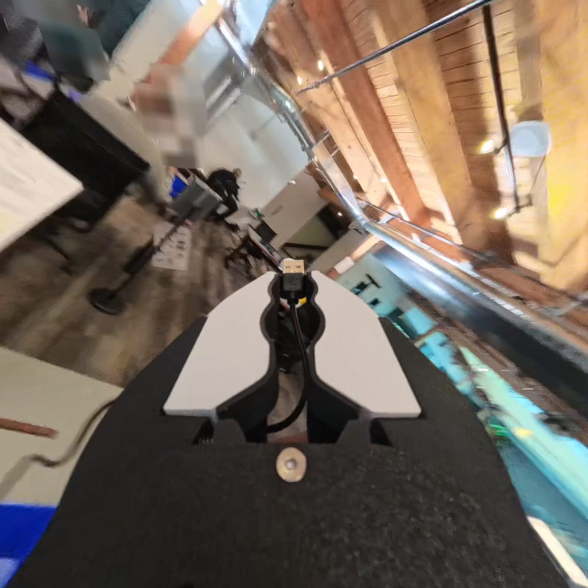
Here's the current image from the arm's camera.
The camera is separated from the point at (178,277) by 289 cm.
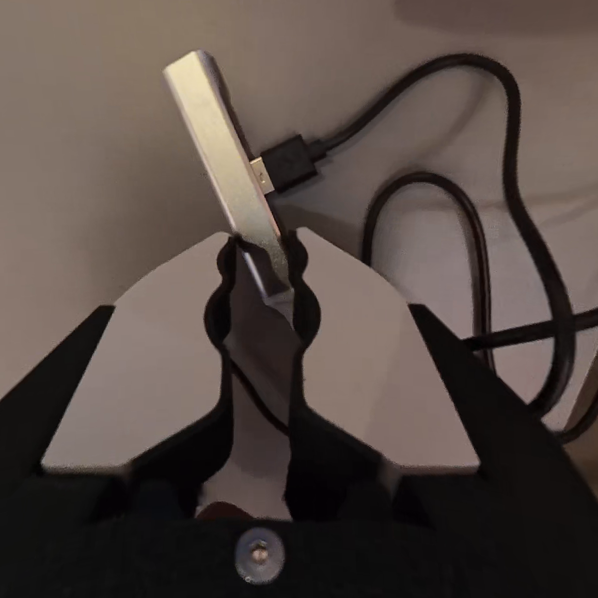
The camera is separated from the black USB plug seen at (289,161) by 13 cm.
